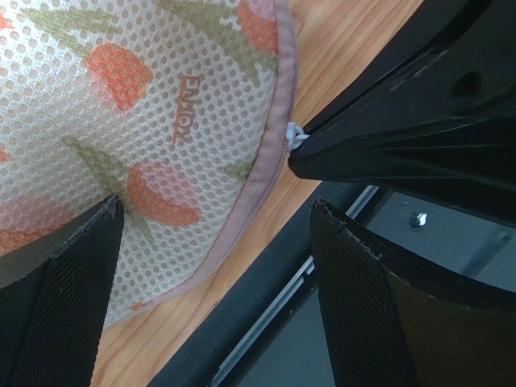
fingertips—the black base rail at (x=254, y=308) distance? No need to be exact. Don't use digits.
six centimetres
